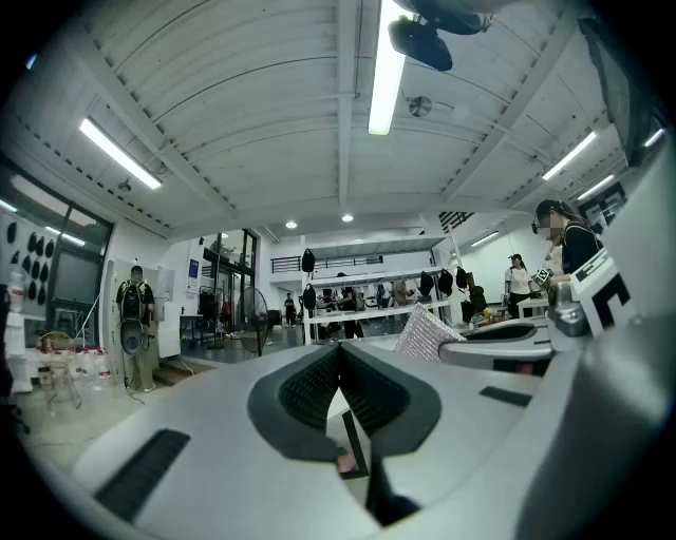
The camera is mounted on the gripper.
- Check whether pixel (374, 181) lies at a greater depth than pixel (427, 286). Yes or no?
- yes
- How much further from the camera does pixel (247, 196) appear to be than pixel (228, 139) (feet)? No need to be exact.
- Roughly 3 ft farther from the camera.
- How far away does pixel (205, 232) sit from the point where this was shot (feet)? No need to be exact.
- It's 8 ft away.
- camera to pixel (400, 245) distance pls
Report lengths in feet. No need to be exact.
- It's about 7 ft away.
- How far does the camera sit from pixel (322, 187) (feet)? No need to be exact.
- That's 7 ft.
